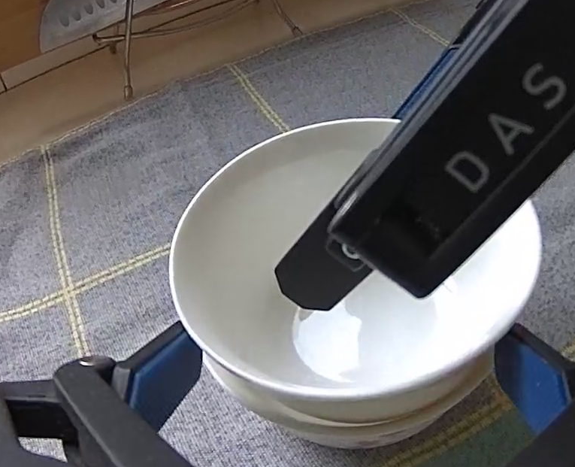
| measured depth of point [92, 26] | 0.372 meters |
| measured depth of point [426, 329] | 0.166 meters |
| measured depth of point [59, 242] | 0.304 meters |
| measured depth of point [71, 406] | 0.086 meters |
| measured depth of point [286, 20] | 0.423 meters |
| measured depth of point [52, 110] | 0.414 meters |
